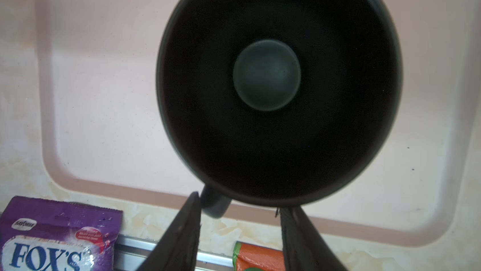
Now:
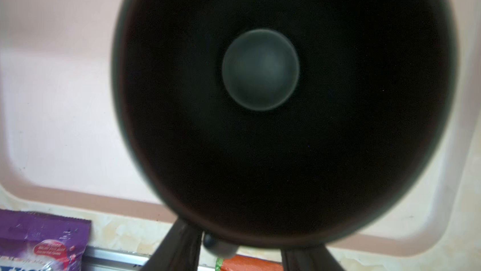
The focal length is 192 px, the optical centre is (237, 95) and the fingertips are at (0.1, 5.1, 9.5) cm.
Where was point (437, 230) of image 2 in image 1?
[443, 221]
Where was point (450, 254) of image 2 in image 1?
[461, 248]
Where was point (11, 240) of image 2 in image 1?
[56, 226]
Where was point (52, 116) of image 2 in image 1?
[93, 117]
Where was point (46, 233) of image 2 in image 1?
[85, 221]
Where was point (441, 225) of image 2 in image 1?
[447, 217]
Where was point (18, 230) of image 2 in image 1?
[62, 217]
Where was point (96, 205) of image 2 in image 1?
[128, 196]
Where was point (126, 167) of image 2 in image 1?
[153, 162]
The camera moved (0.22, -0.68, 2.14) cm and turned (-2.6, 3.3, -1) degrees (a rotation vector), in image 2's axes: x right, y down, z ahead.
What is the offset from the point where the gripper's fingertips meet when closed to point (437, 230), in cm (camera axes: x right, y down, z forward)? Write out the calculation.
In image 1: (443, 221)
Lens distortion: small
With the camera's turn undone = (443, 221) rotated by (2.6, -3.3, 1) degrees = (414, 206)
Shift in y = 206 − 230 = -24 px
Pixels from centre = 206 − 95 = 111 px
Depth = (focal length × move down − pixels from centre × move ahead) / shift = (192 × (-0.68) − 111 × 2.14) / (-24) = (-130.56 − 237.54) / (-24) = -368.1 / (-24) = 15.3 cm
Right of the camera ≈ 15.9 cm
Down from the camera ≈ 10.1 cm
Offset = (right, down, depth) − fingertips = (15.9, 10.1, 15.3) − (0.1, 5.1, 9.5) = (15.8, 5.0, 5.8) cm
Between the fingers? no
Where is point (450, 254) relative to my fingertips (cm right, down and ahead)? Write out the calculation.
In image 1: (461, 248)
Lens distortion: small
With the camera's turn undone = (461, 248) rotated by (2.6, -3.3, 1) degrees = (428, 229)
Shift in y = 229 − 254 = -25 px
Pixels from centre = 229 − 95 = 134 px
Depth = (focal length × move down − pixels from centre × move ahead) / shift = (192 × (-0.68) − 134 × 2.14) / (-25) = (-130.56 − 286.76) / (-25) = -417.32 / (-25) = 16.7 cm
Right of the camera ≈ 18.5 cm
Down from the camera ≈ 13.0 cm
Offset = (right, down, depth) − fingertips = (18.5, 13.0, 16.7) − (0.1, 5.1, 9.5) = (18.4, 7.9, 7.2) cm
Between the fingers? no
